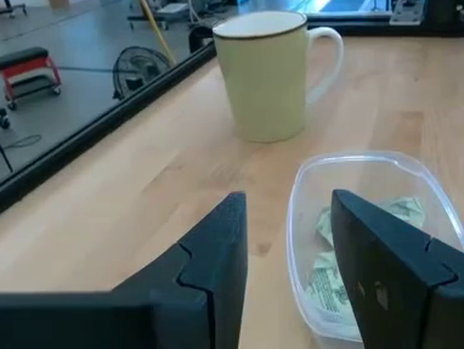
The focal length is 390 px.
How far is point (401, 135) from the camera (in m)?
0.398
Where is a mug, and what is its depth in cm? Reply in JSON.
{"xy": [264, 40], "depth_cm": 35.5}
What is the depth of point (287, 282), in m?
0.257
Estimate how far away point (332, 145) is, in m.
0.400
